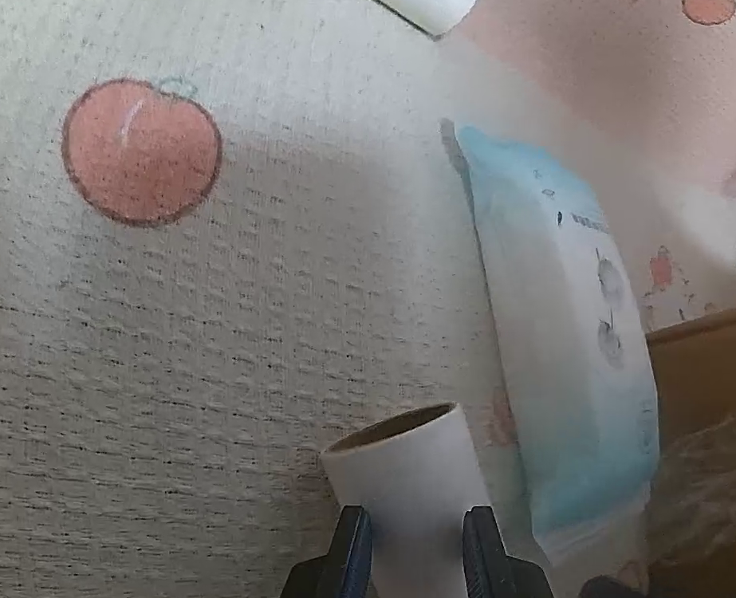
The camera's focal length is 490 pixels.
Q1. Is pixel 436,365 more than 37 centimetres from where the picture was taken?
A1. no

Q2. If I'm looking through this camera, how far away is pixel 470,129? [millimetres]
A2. 226

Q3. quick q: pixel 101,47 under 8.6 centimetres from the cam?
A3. no

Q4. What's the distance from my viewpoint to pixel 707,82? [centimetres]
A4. 38.6

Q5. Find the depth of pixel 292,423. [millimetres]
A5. 146

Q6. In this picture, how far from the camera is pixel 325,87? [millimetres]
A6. 197

